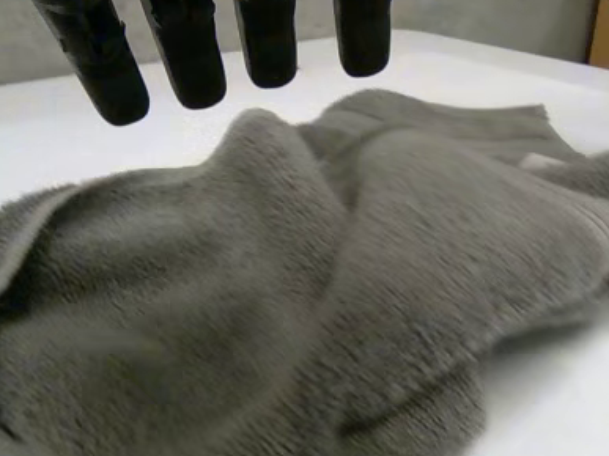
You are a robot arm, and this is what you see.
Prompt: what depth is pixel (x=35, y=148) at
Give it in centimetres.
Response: 53.3 cm

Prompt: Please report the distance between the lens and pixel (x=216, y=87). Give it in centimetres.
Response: 17.3 cm

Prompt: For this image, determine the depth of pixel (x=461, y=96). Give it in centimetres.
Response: 63.9 cm

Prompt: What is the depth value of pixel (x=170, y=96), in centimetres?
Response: 65.2 cm

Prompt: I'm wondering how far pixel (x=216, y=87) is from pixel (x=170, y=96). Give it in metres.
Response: 0.499 m

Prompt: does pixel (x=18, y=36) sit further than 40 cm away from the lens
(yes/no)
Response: yes

